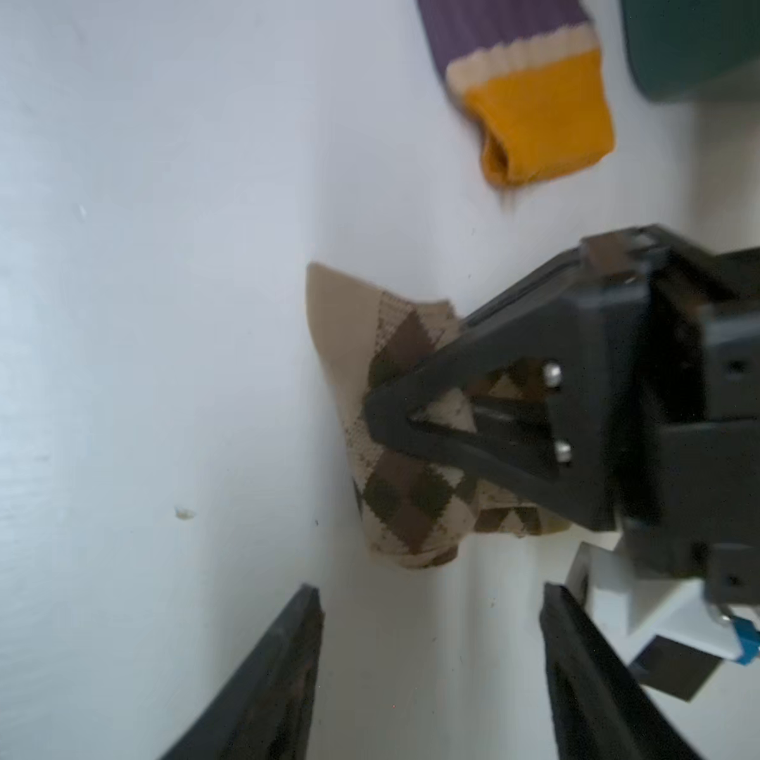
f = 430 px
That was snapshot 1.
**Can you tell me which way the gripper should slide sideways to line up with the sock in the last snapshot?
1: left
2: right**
2

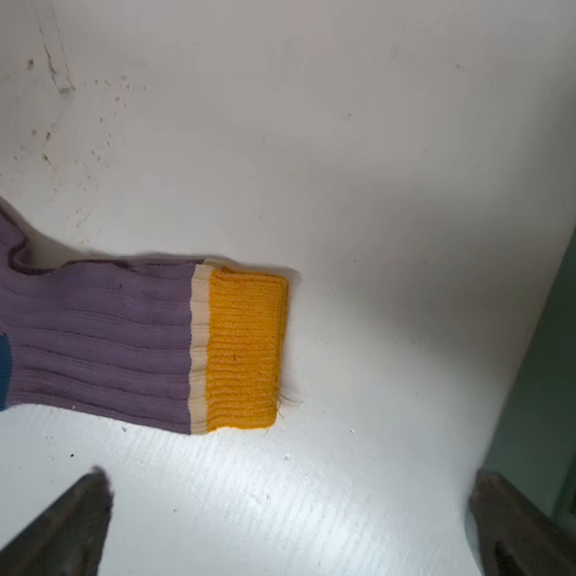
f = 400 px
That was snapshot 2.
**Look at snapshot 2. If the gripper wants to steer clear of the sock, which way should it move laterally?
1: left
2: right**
2

